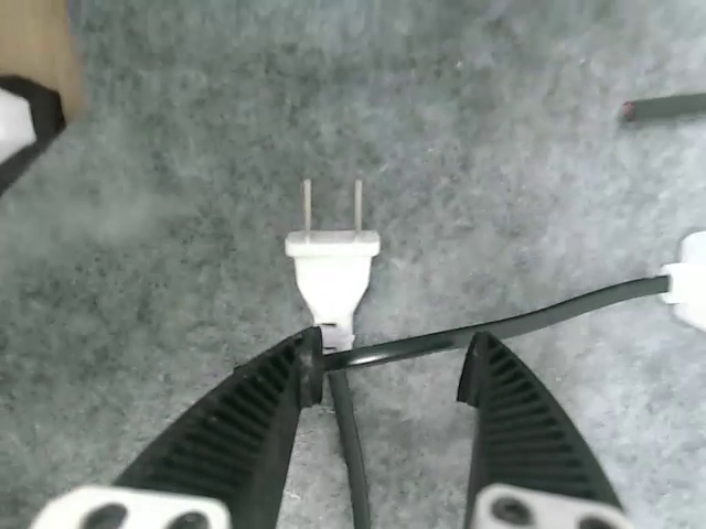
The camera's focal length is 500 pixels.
| nearest pick (the surface at (18, 473), the surface at (343, 31)) | The surface at (343, 31). |
| the surface at (213, 279) camera distance | 142mm. |
| Euclidean distance the surface at (343, 31) to the surface at (213, 279) | 75mm. |
| the surface at (458, 224) distance to camera | 147mm. |
